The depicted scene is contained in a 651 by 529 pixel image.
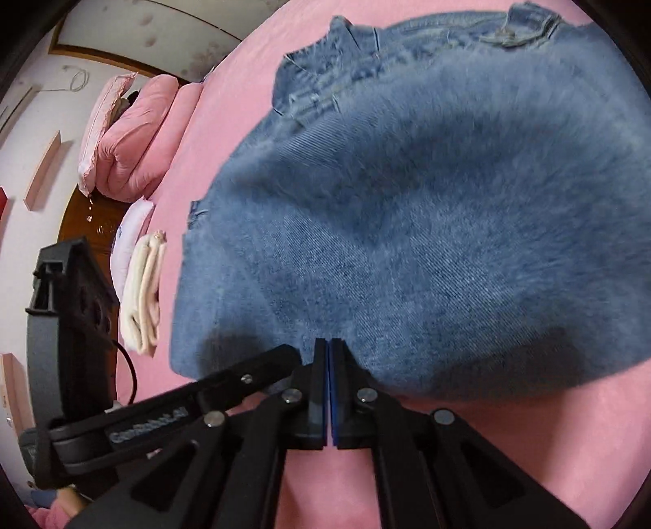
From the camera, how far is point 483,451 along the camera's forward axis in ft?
0.16

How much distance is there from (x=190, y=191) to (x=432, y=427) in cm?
52.9

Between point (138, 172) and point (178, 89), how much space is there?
50.4cm

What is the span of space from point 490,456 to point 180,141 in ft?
3.90

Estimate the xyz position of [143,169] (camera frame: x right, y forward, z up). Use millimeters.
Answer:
(-829, 815, 488)

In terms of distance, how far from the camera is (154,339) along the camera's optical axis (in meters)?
0.43

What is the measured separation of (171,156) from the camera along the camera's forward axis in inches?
32.77

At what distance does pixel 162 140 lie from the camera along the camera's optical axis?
0.80m

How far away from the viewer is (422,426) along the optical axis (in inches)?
2.69

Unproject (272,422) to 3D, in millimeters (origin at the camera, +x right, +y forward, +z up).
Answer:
(-17, 67, -45)

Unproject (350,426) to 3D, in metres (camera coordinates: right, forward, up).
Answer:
(0.007, 0.071, -0.048)

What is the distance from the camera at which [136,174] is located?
0.82 m

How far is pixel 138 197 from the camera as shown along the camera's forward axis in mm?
933

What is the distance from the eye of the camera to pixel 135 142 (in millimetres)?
720

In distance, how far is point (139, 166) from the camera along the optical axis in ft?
2.63

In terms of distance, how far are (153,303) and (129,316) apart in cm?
8.9

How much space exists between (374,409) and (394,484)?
1.23 inches
